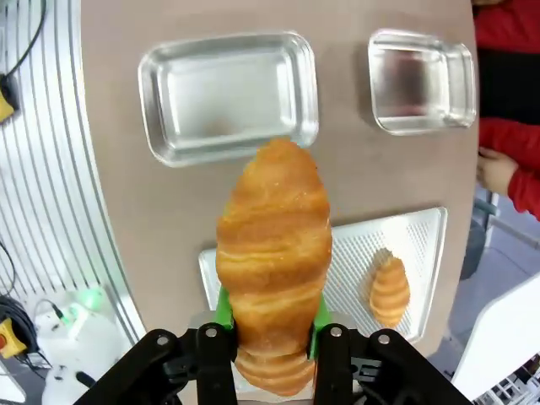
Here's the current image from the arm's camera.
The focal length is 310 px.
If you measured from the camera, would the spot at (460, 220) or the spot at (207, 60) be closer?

spot at (207, 60)

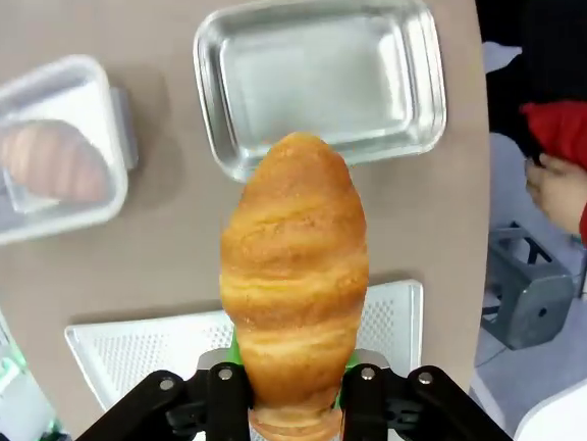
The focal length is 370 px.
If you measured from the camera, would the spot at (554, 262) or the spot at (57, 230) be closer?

spot at (57, 230)

